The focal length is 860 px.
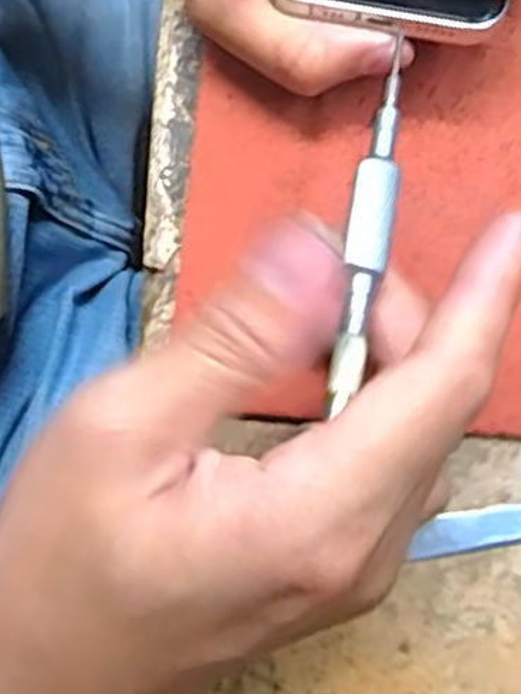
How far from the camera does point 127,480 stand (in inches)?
7.01

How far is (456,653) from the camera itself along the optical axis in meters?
0.247

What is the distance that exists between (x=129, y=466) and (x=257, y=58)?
0.133 m

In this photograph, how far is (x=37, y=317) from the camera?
0.445m

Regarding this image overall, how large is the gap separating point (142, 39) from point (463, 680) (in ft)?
1.196

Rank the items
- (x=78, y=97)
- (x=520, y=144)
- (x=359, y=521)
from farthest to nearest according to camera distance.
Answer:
1. (x=78, y=97)
2. (x=520, y=144)
3. (x=359, y=521)

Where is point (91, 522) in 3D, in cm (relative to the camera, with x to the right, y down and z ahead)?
(-3.4, 3.5, 17.8)

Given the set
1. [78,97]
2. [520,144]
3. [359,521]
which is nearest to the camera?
[359,521]

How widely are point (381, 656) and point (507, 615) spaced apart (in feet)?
0.125

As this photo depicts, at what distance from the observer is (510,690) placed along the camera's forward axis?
0.804 feet

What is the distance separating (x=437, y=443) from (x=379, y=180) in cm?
7.5

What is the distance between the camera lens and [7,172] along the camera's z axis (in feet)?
1.287

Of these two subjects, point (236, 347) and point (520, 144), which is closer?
point (236, 347)

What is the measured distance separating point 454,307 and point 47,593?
104mm

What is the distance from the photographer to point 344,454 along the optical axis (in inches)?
6.75

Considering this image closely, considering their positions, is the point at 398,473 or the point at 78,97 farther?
the point at 78,97

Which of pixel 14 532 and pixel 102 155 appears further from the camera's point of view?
pixel 102 155

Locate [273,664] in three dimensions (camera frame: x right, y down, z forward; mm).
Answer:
(4, 89, 247)

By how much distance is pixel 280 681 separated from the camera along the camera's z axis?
0.805ft

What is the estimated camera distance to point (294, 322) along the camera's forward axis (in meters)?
0.184

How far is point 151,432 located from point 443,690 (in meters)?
0.126

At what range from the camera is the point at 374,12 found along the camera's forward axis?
23.8 cm

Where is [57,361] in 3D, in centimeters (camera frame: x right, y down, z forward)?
(-9.8, 0.6, 42.2)
